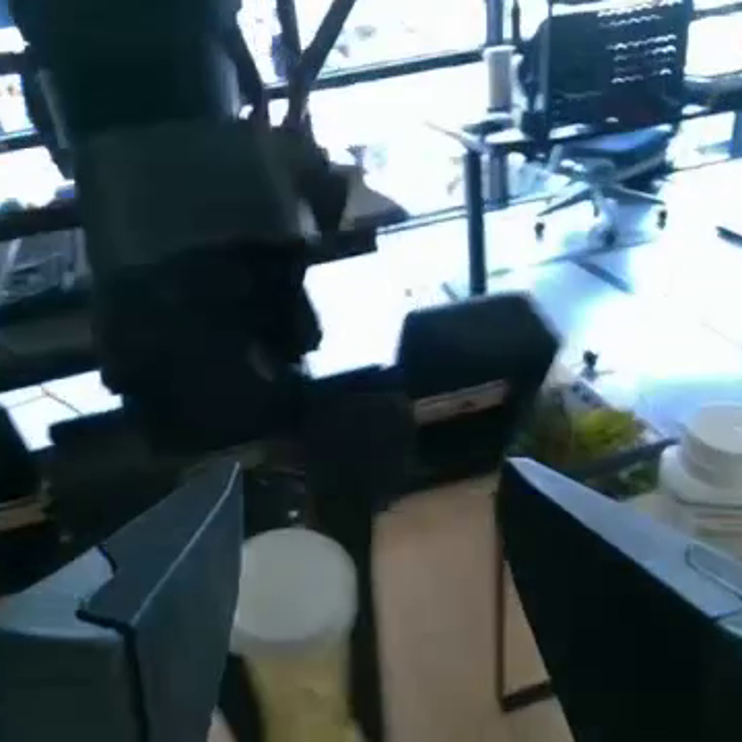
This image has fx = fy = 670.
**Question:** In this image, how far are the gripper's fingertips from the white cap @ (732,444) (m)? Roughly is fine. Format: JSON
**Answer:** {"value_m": 0.23}

